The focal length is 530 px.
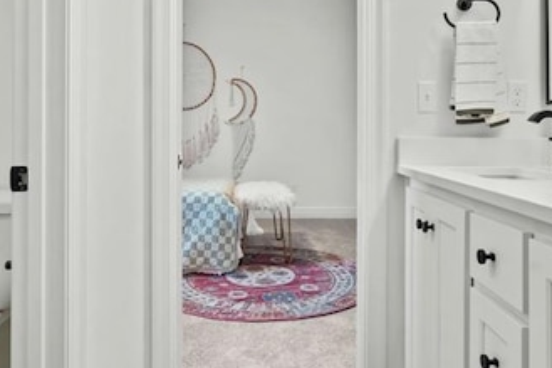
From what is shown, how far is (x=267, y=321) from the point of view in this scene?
2.87m

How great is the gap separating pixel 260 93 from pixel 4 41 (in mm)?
3864

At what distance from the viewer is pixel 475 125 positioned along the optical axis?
6.55 feet

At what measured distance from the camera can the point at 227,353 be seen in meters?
2.50

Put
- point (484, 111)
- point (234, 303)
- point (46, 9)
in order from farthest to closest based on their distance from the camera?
point (234, 303), point (484, 111), point (46, 9)

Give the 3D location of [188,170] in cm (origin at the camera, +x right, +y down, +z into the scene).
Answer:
(-94, -16, 572)

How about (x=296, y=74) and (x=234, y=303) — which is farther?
(x=296, y=74)

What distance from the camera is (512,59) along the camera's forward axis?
1.98 m

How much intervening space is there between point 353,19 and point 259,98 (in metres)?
1.35

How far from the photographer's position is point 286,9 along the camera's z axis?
18.2 ft

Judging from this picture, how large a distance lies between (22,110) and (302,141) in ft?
15.2

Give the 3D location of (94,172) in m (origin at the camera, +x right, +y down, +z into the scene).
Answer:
(-0.48, -0.04, 1.40)

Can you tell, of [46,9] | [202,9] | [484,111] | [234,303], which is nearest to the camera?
[46,9]

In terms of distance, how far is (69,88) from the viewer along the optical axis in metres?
1.21

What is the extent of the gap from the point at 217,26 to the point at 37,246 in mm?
4691

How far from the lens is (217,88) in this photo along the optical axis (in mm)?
5618

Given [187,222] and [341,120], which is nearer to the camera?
[187,222]

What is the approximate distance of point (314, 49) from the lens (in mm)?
5600

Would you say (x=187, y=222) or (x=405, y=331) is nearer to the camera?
(x=405, y=331)

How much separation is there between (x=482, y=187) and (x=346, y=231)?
13.3 ft

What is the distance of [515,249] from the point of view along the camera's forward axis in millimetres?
1082

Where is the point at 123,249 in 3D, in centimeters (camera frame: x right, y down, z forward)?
(-48, 20, 171)

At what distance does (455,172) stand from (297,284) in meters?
2.01
